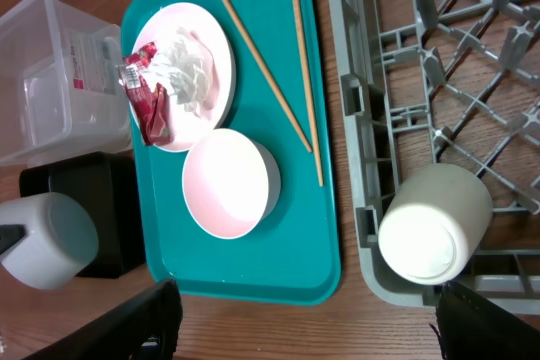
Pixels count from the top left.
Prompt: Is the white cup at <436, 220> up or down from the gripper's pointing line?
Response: down

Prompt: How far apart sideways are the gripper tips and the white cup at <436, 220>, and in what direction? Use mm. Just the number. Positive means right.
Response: +77

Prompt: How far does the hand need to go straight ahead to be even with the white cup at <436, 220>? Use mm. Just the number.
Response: 97

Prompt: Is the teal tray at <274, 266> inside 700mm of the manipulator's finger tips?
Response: yes

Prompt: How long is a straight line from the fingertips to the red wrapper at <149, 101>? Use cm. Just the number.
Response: 42

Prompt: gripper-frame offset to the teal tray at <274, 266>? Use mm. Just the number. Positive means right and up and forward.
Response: -42, -184, +236

